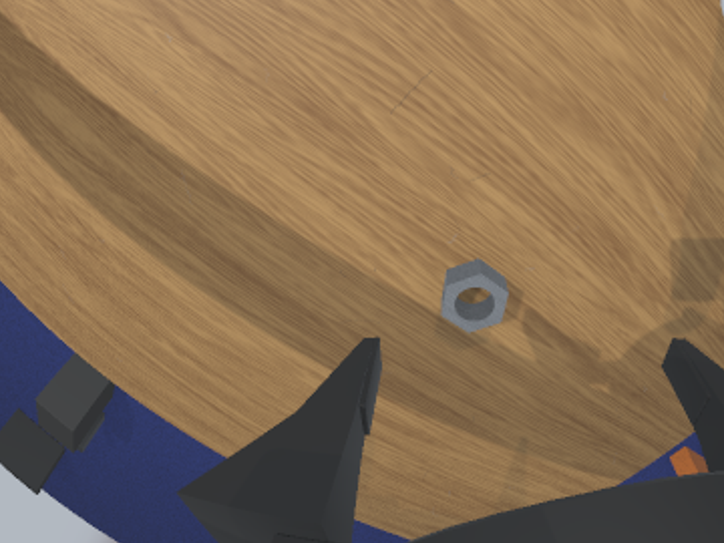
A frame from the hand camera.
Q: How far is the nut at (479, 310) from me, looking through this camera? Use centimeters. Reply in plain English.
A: It's roughly 22.2 cm from the lens.
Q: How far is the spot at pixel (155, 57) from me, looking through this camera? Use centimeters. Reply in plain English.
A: It's roughly 19.3 cm from the lens.
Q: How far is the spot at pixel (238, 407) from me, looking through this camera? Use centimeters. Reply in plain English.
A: It's roughly 31.2 cm from the lens.
